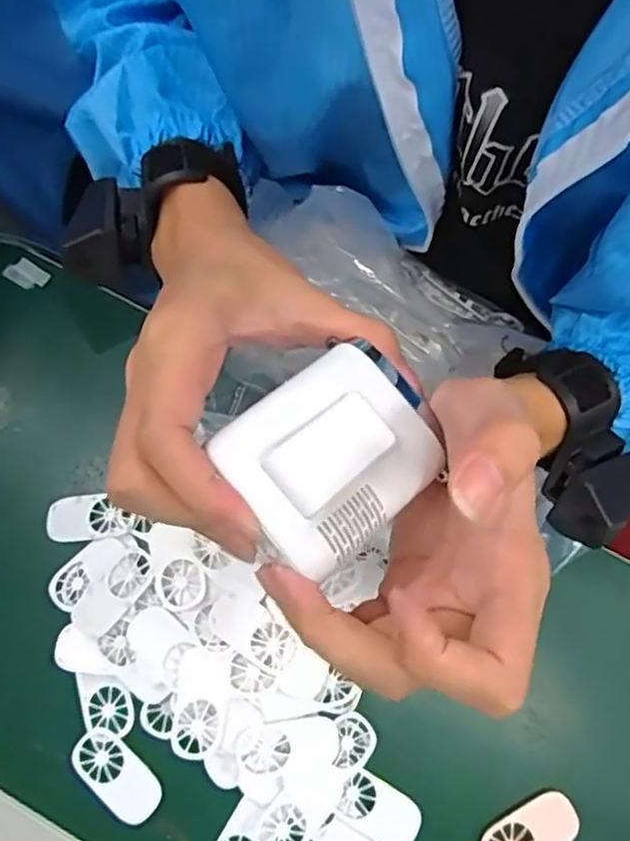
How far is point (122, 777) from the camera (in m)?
0.380
